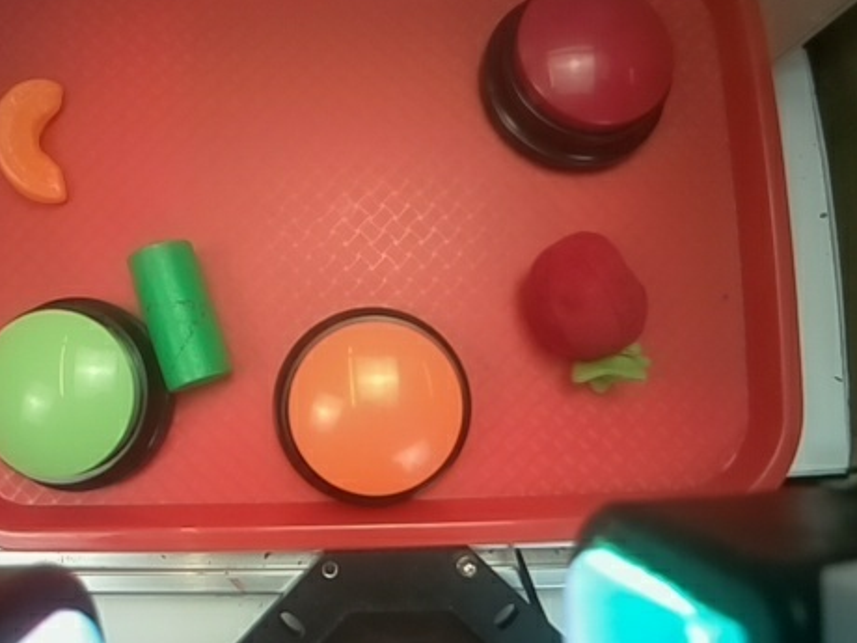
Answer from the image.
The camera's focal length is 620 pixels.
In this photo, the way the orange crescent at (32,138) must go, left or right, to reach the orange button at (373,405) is right.
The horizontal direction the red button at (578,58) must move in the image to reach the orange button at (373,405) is left.
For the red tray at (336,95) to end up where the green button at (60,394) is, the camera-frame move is 11.1 cm left, 14.6 cm down and 5.4 cm back.
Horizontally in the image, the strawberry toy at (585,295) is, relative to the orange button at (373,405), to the right.
